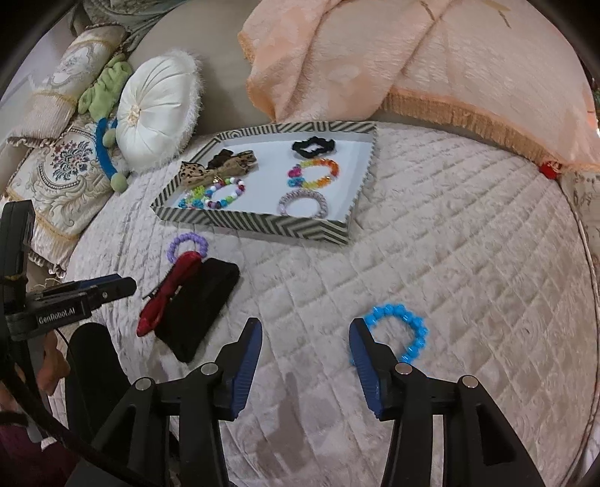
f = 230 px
Is it the striped tray seen at (262, 224) or the black pouch seen at (202, 304) that's closer to the camera?
=> The black pouch
If you measured straight from the black pouch seen at (202, 304) to the round white cushion seen at (157, 109) with a ruler, what would you get?
=> Roughly 0.552 m
What's the camera's distance to the red bow clip seen at (168, 292)?
=> Roughly 0.206 m
Estimate the distance that separates the striped tray seen at (262, 224) and the red bow clip seen at (168, 292).
=> Roughly 0.125 m
What's the distance from my viewpoint to the round white cushion seen at (157, 109)?
=> Roughly 0.400 m
please estimate depth for the spot at pixel (263, 368)
=> Roughly 0.179 m
Relative to the camera, is the spot at pixel (170, 300) nearer than the spot at pixel (447, 346)?
=> No
